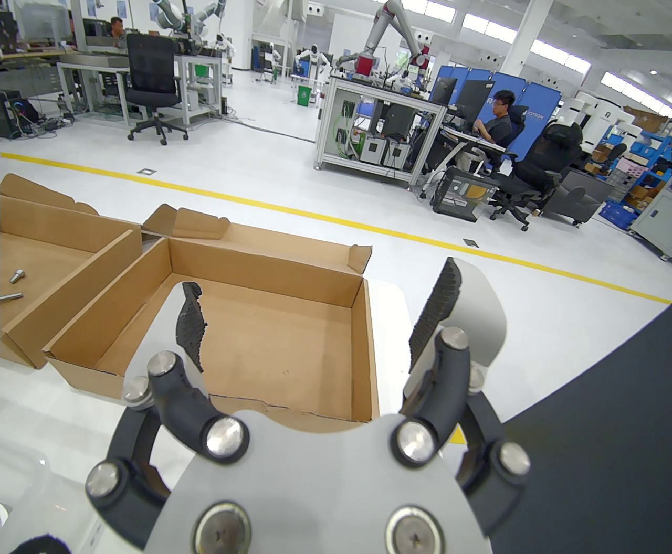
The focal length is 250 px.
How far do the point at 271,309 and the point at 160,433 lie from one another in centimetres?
19.9

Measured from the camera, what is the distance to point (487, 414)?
77 millimetres

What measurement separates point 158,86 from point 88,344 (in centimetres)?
332.7

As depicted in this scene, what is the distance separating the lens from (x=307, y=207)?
81.82 inches

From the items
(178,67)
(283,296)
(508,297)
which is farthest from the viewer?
(178,67)

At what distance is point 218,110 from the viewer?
11.423 feet

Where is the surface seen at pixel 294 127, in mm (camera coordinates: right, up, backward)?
(-439, 2123, -3759)

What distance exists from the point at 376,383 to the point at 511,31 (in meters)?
7.81

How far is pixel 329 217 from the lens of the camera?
2014 mm

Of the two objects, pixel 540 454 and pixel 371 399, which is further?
pixel 540 454

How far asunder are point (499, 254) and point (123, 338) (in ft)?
8.22

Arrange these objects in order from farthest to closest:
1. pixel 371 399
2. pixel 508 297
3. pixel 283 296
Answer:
pixel 508 297 > pixel 283 296 > pixel 371 399

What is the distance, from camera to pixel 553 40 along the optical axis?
452.2 centimetres

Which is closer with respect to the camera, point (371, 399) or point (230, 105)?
point (371, 399)

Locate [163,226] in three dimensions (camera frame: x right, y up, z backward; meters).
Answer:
(-0.276, 0.070, -0.432)

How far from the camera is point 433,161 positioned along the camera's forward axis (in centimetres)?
262.8

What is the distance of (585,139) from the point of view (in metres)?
2.75

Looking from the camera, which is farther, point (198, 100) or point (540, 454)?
point (198, 100)

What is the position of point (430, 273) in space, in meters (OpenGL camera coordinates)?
(0.733, -0.038, -1.718)

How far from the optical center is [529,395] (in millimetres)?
1144

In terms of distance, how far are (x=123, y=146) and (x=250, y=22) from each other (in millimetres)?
5245

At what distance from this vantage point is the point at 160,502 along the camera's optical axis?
0.06 m

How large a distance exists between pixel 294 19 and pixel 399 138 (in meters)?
5.12
